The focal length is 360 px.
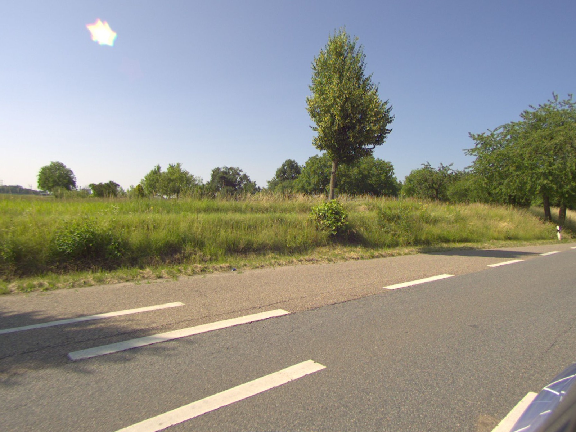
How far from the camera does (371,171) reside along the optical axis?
257ft

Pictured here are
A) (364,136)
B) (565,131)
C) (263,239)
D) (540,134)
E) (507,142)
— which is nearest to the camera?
(263,239)

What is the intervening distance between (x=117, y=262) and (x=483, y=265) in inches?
432

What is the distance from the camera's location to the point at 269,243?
502 inches

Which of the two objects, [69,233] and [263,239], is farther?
[263,239]

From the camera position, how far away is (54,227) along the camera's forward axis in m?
9.13

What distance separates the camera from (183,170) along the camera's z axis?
4898 centimetres

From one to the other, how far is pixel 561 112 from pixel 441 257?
25.1m

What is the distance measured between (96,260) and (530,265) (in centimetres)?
1318

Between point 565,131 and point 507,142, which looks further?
point 507,142

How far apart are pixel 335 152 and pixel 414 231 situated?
20.9 feet

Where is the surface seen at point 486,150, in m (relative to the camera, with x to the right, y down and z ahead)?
(18.41, -5.85, 34.30)

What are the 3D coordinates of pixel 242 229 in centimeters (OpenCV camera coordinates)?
(-163, 47, 1261)

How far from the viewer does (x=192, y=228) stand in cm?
1178

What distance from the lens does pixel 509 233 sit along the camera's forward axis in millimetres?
24200

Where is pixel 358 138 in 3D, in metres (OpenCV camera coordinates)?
(2.76, -2.97, 14.32)

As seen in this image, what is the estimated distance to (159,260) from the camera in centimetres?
997

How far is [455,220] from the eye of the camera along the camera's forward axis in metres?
23.0

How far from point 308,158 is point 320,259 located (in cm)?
6279

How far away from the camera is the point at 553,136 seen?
31792 mm

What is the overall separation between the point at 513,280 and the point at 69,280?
1015 centimetres

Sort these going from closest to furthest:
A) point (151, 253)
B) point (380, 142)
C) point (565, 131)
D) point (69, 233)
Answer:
point (69, 233), point (151, 253), point (380, 142), point (565, 131)
